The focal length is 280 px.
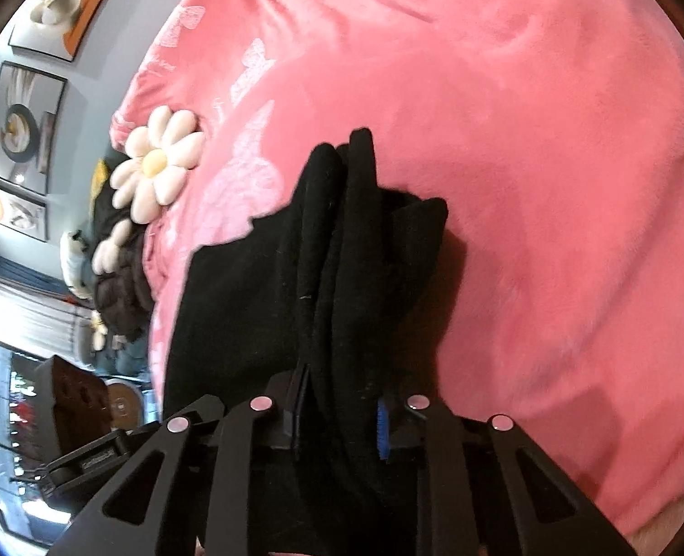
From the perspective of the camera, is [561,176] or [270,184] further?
[270,184]

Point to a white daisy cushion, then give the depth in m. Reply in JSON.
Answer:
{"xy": [158, 163], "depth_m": 0.863}

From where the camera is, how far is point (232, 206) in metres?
0.318

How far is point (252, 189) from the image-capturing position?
29.2 centimetres

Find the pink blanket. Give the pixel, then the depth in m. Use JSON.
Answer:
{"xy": [544, 209], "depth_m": 0.111}

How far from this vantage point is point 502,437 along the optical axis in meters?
0.060

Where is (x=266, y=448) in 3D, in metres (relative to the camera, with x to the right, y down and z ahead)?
(-0.021, 0.047, 0.065)

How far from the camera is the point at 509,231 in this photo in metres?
0.122

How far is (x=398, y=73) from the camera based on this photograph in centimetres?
21.6

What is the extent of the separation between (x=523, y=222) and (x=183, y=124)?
114.5 centimetres

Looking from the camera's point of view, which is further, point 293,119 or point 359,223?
point 293,119

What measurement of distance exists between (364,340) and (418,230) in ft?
0.182

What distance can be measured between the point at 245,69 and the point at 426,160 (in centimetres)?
85.7

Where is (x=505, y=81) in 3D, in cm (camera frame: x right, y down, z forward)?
(11.8, -14.3, 14.0)

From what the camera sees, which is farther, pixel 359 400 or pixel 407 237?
pixel 407 237

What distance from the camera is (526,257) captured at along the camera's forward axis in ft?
0.372

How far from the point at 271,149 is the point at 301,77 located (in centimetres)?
16.1

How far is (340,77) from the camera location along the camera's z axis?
0.274 meters

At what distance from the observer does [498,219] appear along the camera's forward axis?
0.127 meters
